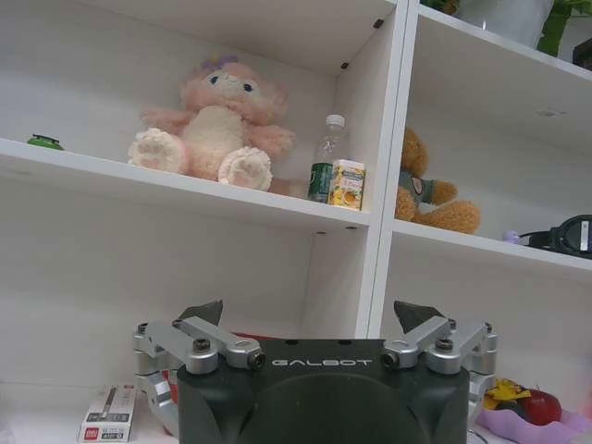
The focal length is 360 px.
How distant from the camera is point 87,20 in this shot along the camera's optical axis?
0.65 meters

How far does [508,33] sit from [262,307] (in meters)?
0.67

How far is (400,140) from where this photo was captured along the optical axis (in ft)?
1.75

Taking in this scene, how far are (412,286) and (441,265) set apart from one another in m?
0.09

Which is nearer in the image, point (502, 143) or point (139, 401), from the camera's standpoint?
point (139, 401)

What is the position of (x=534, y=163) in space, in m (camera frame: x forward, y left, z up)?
(0.910, -0.614, 0.156)

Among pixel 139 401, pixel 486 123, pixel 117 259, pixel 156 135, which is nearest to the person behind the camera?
pixel 156 135

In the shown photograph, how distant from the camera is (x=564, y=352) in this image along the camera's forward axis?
2.932 ft

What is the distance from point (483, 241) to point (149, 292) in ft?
1.85

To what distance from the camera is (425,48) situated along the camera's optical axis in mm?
636

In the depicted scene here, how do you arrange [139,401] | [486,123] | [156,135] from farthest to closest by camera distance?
[486,123]
[139,401]
[156,135]

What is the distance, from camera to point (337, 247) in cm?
60.9

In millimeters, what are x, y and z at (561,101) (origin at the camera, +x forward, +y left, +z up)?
(730, -549, 251)

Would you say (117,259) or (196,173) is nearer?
(196,173)

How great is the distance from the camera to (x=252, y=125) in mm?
619

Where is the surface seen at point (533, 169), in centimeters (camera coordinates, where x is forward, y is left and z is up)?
(90.9, -61.0, 13.9)

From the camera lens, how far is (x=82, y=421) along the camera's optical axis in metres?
0.45

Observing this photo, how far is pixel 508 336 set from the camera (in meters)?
0.85

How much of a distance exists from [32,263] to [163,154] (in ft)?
1.07

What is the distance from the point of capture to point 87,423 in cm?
44.7

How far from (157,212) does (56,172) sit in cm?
20.8

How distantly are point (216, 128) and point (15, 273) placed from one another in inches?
16.05

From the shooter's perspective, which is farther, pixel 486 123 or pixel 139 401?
pixel 486 123
